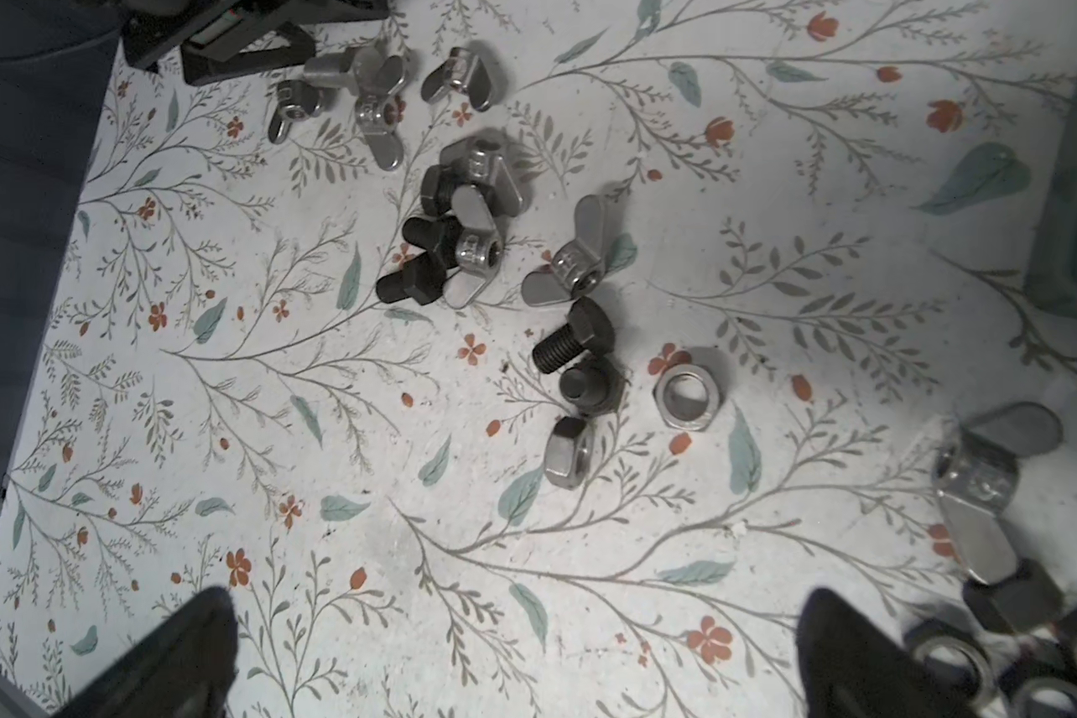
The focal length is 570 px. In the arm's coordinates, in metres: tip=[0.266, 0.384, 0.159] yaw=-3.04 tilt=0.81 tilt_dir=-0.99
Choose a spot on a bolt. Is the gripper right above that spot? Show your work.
Bolt: at (588, 332)
Spot straight below the gripper: (673, 516)
Error right in the image ≈ -0.024 m
Error up in the image ≈ 0.067 m
Image right, in the arm's axes = (cos(yaw), sin(yaw)) = (cos(-3.04), sin(-3.04)) = (-0.995, -0.101)
Image up, in the arm's axes = (-sin(yaw), cos(yaw)) = (0.101, -0.995)
Move = error right × image right + error up × image up = -0.024 × (-0.995, -0.101) + 0.067 × (0.101, -0.995) = (0.031, -0.064) m
Target = tip + move = (0.266, 0.384) + (0.031, -0.064) = (0.297, 0.320) m
Length of the move = √(0.031² + (-0.064)²) = 0.071 m
Lined up (within 0.02 m)? 0.071 ≥ 0.02, so no
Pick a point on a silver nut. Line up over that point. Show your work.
Silver nut: at (684, 391)
Spot straight below the gripper: (673, 516)
Error right in the image ≈ 0.008 m
Error up in the image ≈ 0.045 m
Image right, in the arm's axes = (cos(yaw), sin(yaw)) = (cos(-3.04), sin(-3.04)) = (-0.995, -0.101)
Image up, in the arm's axes = (-sin(yaw), cos(yaw)) = (0.101, -0.995)
Move = error right × image right + error up × image up = 0.008 × (-0.995, -0.101) + 0.045 × (0.101, -0.995) = (-0.003, -0.046) m
Target = tip + move = (0.266, 0.384) + (-0.003, -0.046) = (0.263, 0.338) m
Length of the move = √((-0.003)² + (-0.046)²) = 0.046 m
Already lined up (within 0.02 m)? 0.046 ≥ 0.02, so no
